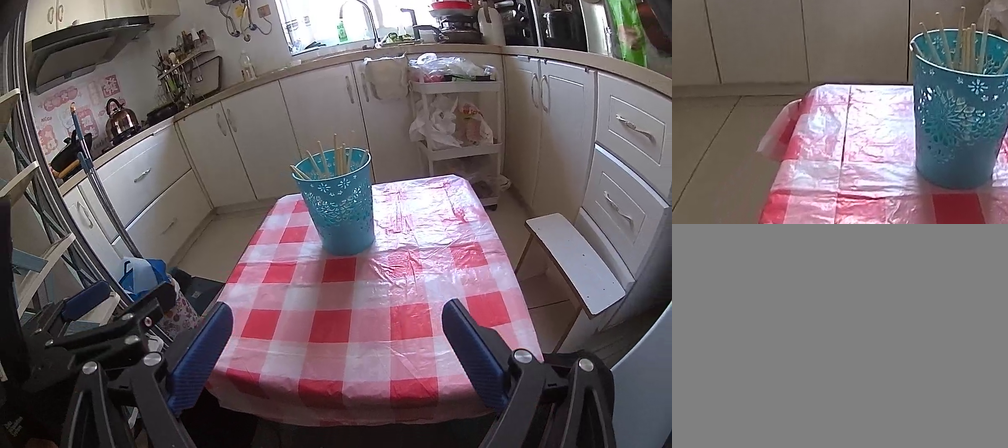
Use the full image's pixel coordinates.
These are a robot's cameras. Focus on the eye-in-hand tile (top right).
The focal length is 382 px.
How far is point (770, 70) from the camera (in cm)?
142.7
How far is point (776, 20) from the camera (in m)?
1.298
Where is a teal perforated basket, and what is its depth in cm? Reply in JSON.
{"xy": [964, 118], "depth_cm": 37.9}
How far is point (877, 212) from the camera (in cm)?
41.9
